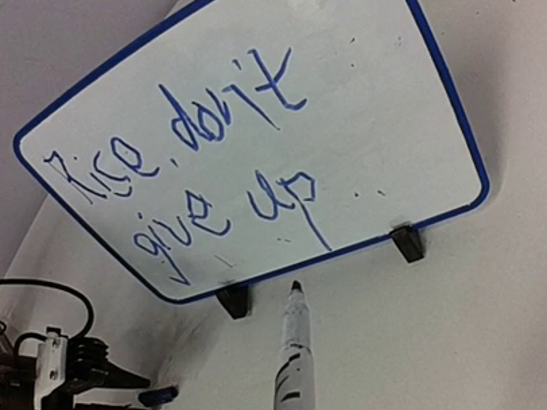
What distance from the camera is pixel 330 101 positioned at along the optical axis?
26.8 centimetres

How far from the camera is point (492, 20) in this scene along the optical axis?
15.74 inches

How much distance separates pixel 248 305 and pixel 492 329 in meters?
0.21

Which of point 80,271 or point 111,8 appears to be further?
point 111,8

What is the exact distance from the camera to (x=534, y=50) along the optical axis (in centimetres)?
35.8

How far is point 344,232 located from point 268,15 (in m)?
0.17

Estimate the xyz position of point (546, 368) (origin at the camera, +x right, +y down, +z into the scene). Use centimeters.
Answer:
(17.1, 10.4, 24.7)

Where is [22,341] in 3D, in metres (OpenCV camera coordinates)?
(-0.342, 0.183, 0.550)

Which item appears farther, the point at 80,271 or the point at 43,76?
the point at 43,76

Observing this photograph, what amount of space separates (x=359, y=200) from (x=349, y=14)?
0.13 meters

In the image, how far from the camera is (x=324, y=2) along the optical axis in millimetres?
229

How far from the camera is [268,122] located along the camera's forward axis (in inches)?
11.15

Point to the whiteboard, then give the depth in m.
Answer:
(381, 28), 0.234 m

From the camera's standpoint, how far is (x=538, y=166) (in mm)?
311

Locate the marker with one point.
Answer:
(290,352)

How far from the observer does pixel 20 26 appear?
2.158ft

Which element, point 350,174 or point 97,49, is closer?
point 350,174

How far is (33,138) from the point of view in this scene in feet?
1.02

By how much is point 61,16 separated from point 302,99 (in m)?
0.64
